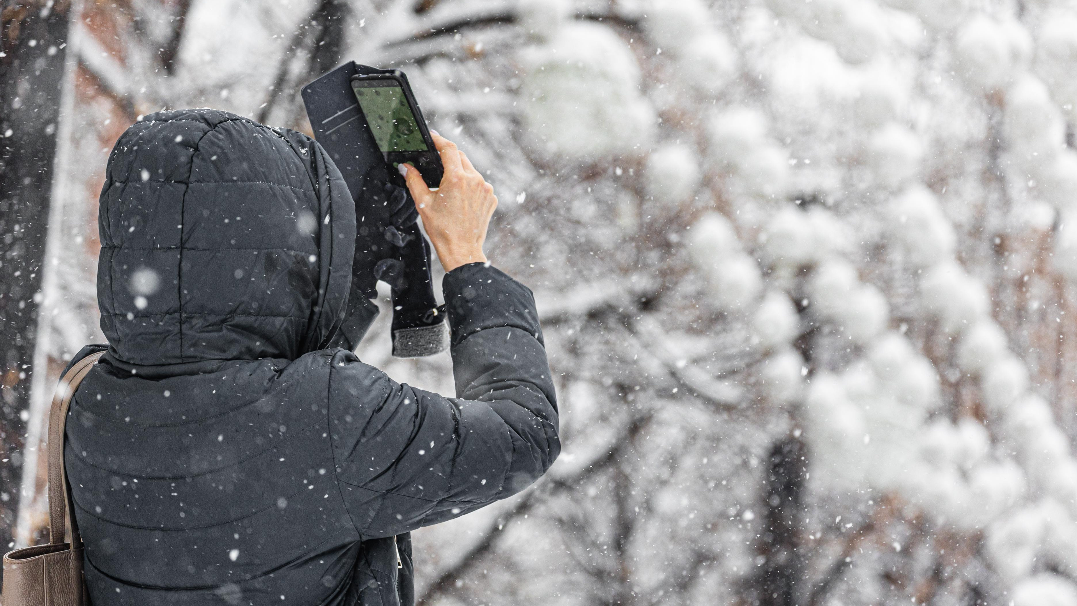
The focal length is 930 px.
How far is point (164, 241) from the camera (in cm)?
88.5
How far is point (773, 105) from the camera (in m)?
1.68
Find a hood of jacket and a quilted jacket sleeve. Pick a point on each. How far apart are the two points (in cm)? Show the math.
Hood of jacket: at (222, 240), depth: about 89.1 cm
Quilted jacket sleeve: at (441, 431), depth: about 91.4 cm
Difference across the image: about 28.0 cm
Depth difference = 91.4 - 89.1 = 2.3 cm
Straight-line distance = sqrt(difference across the image^2 + depth difference^2) = sqrt(28.0^2 + 2.3^2) = 28.1 cm
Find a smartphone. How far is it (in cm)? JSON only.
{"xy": [397, 123], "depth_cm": 121.7}
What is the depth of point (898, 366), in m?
1.69
